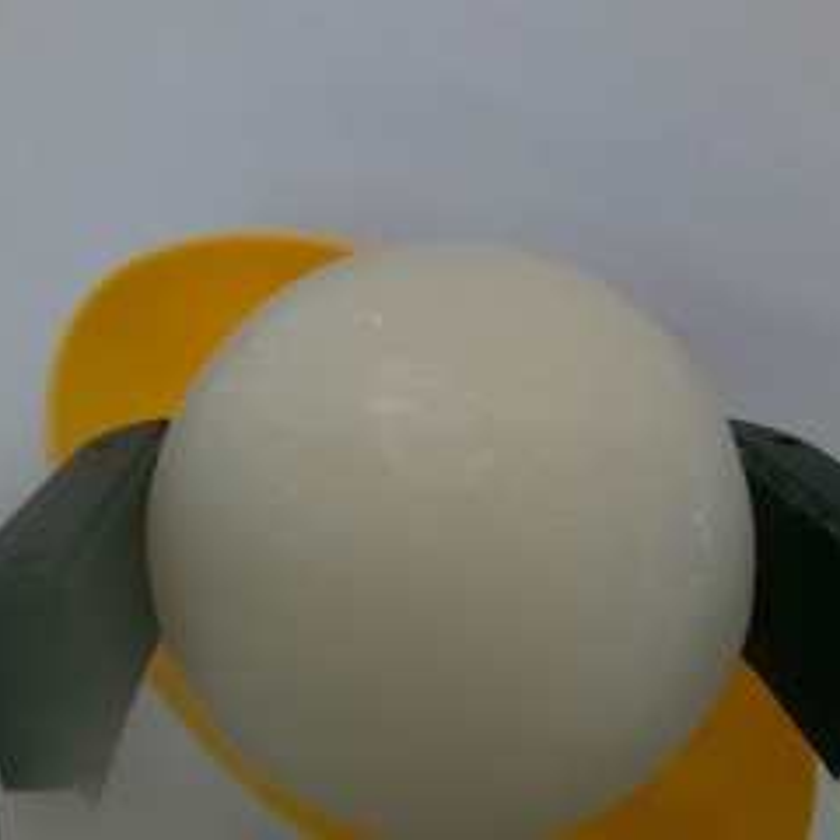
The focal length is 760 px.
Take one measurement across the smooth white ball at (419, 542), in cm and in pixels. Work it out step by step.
Physical size ≈ 6.3 cm
Edges: (148, 542), (750, 542)
Size in the image = 750 - 148 = 602 px
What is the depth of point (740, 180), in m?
0.181
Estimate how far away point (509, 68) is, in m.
0.196
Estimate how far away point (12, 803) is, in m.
0.156
